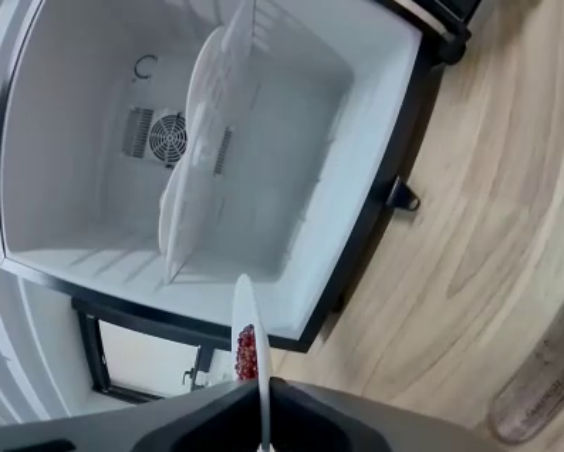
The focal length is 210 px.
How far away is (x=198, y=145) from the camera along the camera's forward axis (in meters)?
0.223

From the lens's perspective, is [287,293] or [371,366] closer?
[371,366]

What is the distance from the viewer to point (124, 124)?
33.6 cm

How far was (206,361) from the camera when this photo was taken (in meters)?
1.136

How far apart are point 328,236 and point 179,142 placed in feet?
1.008

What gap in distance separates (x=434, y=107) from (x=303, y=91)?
227mm

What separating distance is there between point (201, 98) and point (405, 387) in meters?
0.321

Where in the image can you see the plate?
(249, 348)

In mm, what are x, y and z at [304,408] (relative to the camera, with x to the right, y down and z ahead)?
(10, 69, 63)

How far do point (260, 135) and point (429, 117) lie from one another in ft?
0.859

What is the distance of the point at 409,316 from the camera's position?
0.523 feet

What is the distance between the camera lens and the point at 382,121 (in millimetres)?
208

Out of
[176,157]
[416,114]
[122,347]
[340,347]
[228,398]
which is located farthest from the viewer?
[122,347]

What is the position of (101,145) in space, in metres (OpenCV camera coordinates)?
(-0.324, -0.165, 0.323)

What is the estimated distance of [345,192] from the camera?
0.241 m

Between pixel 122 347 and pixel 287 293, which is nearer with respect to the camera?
pixel 287 293

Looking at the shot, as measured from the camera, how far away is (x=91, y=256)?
23.1 centimetres

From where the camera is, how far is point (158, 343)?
1.102m
